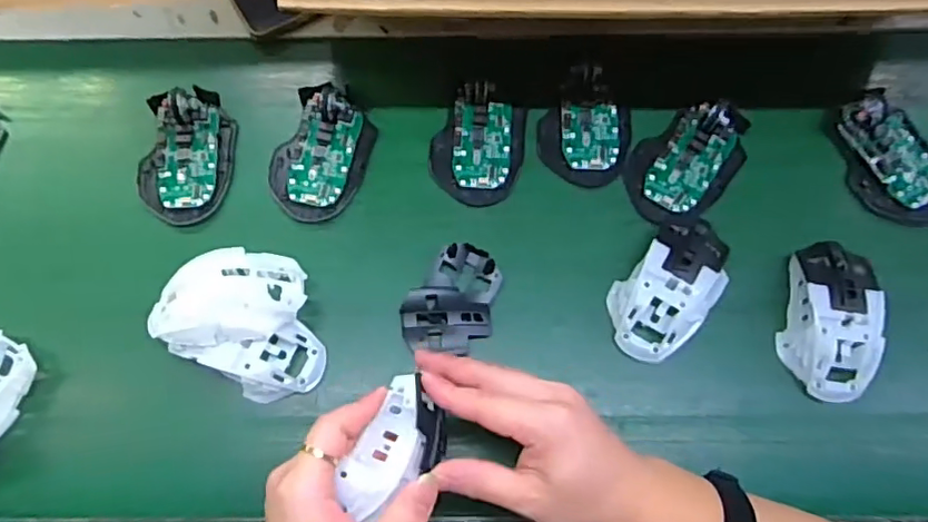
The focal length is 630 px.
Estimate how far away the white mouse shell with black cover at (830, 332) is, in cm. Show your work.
Opposite edges: (832, 241), (832, 403)
Actual span: about 11.7 cm
Span in pixels = 403 - 241 = 162 px
Distance from the camera = focal length * actual span / span in pixels = 630 * 11.7 / 162 = 45.5 cm
